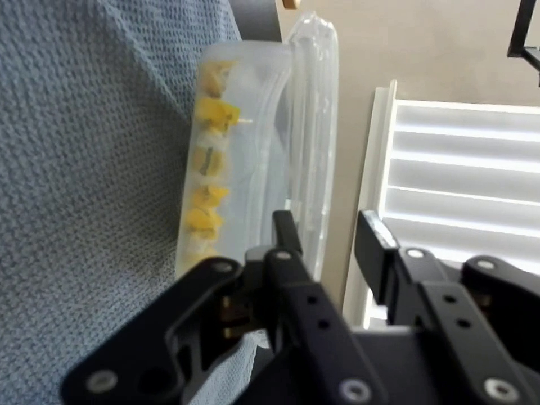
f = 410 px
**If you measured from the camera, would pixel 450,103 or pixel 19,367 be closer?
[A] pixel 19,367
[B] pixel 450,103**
A

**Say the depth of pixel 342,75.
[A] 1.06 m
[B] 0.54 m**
A

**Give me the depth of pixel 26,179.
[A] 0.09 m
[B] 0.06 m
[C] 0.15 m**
C

